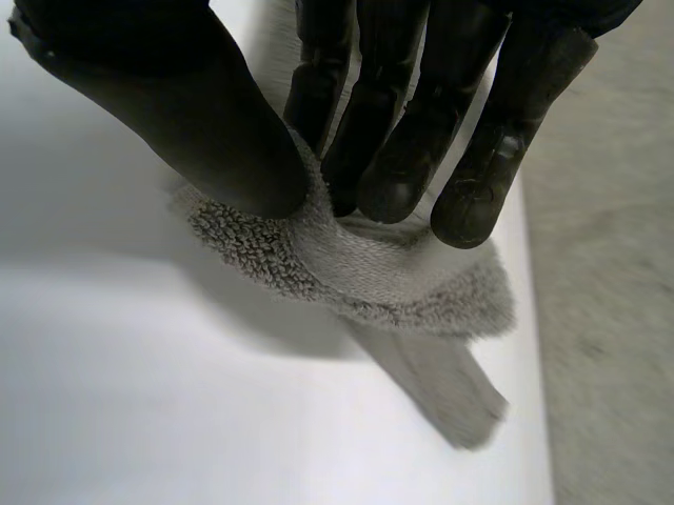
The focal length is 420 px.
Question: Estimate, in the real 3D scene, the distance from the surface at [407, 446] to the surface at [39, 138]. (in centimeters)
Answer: Around 22.8 centimeters

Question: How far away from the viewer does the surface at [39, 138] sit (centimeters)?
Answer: Around 11.8 centimeters

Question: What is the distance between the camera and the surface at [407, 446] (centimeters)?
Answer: Around 23.8 centimeters

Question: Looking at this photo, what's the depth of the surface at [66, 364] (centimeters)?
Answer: Around 11.0 centimeters

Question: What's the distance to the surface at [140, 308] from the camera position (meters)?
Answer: Around 0.126 meters

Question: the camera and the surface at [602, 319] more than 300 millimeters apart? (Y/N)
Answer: Y

